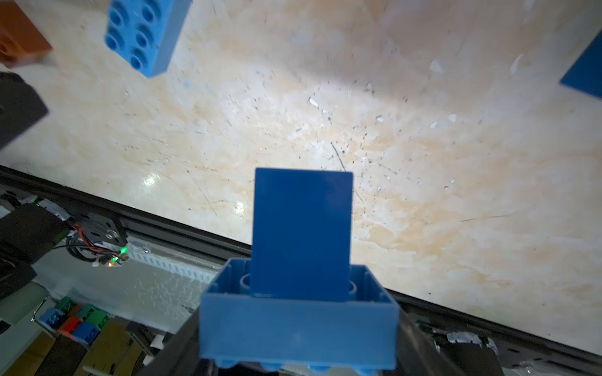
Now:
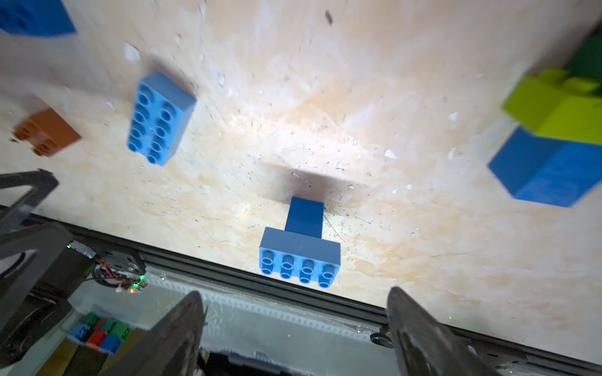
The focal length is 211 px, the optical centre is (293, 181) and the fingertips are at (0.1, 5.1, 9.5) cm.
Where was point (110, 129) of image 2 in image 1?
[87, 34]
